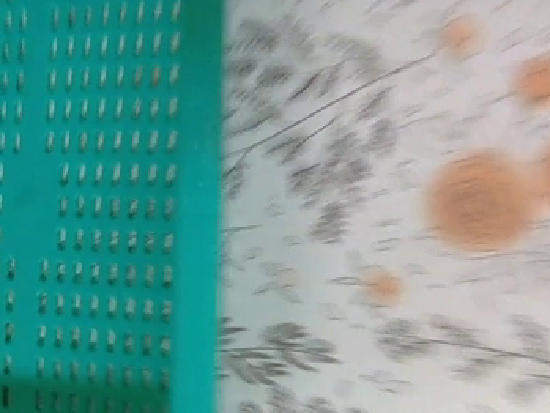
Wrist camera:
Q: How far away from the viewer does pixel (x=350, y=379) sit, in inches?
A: I'd estimate 10.3 in.
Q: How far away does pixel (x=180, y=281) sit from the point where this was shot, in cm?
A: I'd estimate 17.0 cm.
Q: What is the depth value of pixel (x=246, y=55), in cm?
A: Around 27.3 cm.
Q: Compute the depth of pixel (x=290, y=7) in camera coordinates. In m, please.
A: Somewhere near 0.268 m.
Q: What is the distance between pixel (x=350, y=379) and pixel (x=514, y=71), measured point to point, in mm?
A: ~143 mm
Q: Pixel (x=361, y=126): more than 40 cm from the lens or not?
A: Nope
